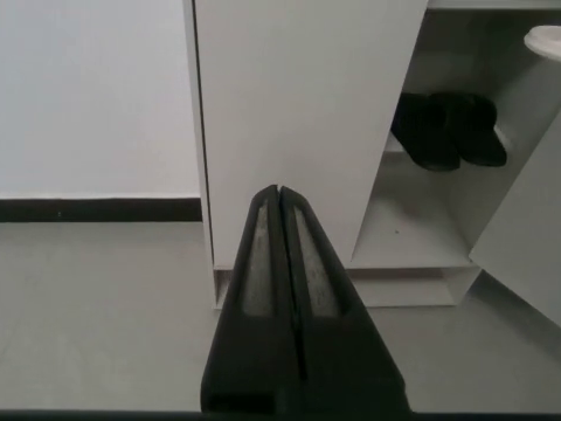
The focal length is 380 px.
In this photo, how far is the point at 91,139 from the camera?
27.12 inches

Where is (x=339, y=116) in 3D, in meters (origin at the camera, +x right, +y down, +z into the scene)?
(0.064, -0.105, 0.438)

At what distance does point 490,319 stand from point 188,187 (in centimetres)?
62.6

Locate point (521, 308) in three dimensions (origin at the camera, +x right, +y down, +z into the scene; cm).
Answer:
(44.9, 18.3, 75.7)

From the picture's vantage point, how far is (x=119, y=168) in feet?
2.422

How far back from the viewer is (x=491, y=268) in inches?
24.61

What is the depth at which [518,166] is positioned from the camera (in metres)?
0.554

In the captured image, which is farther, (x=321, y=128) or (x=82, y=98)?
(x=82, y=98)

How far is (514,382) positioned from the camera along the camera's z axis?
652mm

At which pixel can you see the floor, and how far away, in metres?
(50, 316), 0.646 metres

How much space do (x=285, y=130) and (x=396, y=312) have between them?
0.450m

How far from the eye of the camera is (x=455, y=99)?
59.4 centimetres

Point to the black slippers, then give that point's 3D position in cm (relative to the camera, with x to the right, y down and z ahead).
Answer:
(449,129), at (23.6, -11.5, 56.7)

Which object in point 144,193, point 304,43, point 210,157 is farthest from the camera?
point 144,193

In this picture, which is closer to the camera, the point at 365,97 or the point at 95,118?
the point at 365,97

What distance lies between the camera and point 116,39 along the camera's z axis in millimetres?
581

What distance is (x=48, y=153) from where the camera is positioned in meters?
0.700

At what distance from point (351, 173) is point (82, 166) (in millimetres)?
532

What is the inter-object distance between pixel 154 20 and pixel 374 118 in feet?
1.212
